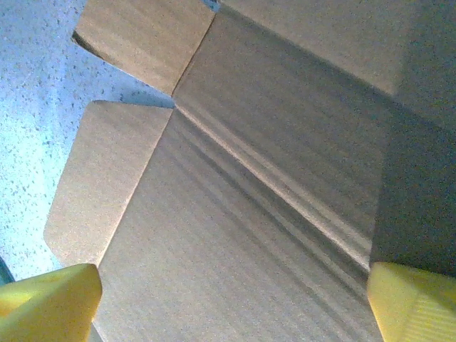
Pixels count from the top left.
> If we only count the gripper's forward direction, how far is the cardboard at (117, 135) from the fingertips, in m? Format: JSON
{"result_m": 0.087}
> How far to the side of the end effector does the cardboard at (117, 135) lie, in m? Format: JSON Use signs: + is right.
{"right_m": -0.067}
> Find the gripper-frame vertical offset from the pointing axis to the cardboard at (117, 135). Answer in m. Format: JSON Positive means down.
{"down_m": -0.020}
